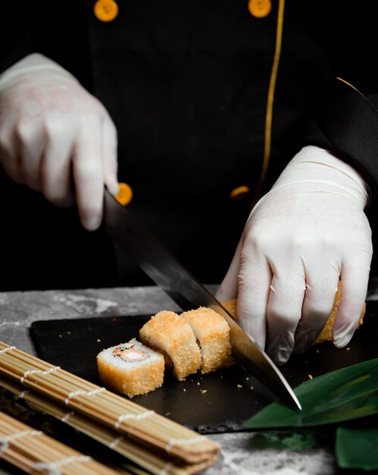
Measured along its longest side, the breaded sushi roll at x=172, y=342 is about 1.9 inches.
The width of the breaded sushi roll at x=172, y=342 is 1.1 inches.
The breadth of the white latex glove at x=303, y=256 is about 3.8 inches.
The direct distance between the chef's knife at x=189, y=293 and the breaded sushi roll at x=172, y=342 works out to 2.9 inches.
